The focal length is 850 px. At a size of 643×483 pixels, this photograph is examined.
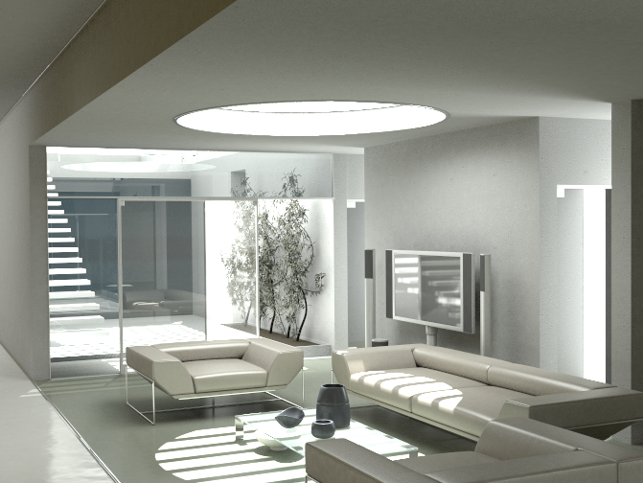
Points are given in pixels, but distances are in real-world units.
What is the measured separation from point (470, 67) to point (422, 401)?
2.69 metres

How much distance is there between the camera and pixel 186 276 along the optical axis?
10336 millimetres

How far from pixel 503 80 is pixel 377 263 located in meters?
4.78

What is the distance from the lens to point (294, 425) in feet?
21.2

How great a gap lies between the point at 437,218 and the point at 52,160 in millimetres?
4416

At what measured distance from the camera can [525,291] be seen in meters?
7.90

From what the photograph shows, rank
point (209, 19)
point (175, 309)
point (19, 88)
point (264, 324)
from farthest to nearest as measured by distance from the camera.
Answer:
point (264, 324), point (175, 309), point (19, 88), point (209, 19)

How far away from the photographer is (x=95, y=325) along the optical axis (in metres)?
9.88

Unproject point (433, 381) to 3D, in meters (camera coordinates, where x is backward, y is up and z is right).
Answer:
(-7.18, -1.18, 0.94)

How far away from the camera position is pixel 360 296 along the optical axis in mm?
11697

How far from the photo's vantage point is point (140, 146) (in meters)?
9.84

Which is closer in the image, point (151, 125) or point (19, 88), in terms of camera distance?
point (151, 125)

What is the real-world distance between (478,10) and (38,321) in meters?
7.24

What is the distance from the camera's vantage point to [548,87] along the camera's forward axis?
6.09m

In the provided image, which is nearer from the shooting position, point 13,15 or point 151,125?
point 13,15

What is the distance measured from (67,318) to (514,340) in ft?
16.5

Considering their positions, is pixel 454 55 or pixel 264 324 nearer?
pixel 454 55

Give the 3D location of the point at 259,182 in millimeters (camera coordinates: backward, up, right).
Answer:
(-10797, 750, -795)

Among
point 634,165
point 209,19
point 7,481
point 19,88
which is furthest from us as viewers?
point 19,88

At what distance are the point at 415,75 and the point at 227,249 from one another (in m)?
5.52

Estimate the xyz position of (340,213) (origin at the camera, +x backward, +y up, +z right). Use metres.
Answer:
(-11.33, 0.37, 0.25)

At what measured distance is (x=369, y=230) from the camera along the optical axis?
1044 cm

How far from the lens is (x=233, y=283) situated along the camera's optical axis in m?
10.6
